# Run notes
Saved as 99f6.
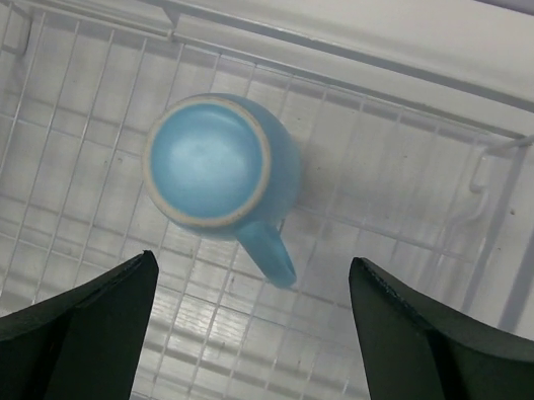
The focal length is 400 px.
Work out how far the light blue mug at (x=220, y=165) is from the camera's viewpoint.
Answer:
The light blue mug at (x=220, y=165) sits about 0.169 m away.
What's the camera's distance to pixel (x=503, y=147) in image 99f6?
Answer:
0.290 m.
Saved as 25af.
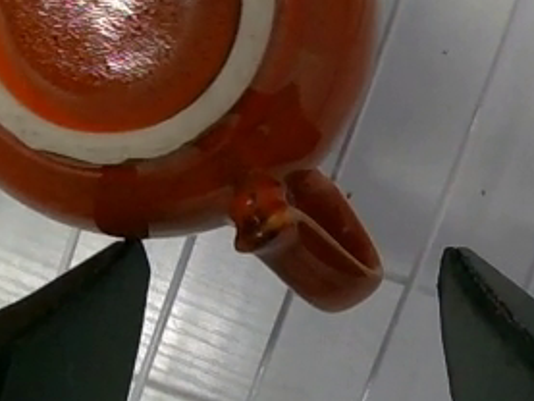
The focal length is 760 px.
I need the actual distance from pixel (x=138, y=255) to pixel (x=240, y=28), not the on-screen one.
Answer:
That's roughly 0.058 m.
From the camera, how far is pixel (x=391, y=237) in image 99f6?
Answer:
It's roughly 0.311 m from the lens.
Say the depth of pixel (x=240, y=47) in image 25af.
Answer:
Maybe 0.108 m.
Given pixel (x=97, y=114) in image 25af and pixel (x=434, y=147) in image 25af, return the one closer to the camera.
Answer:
The closer one is pixel (x=97, y=114) in image 25af.
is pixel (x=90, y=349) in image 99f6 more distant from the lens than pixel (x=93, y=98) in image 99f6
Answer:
no
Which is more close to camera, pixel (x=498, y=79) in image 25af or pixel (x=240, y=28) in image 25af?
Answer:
Pixel (x=240, y=28) in image 25af is closer.
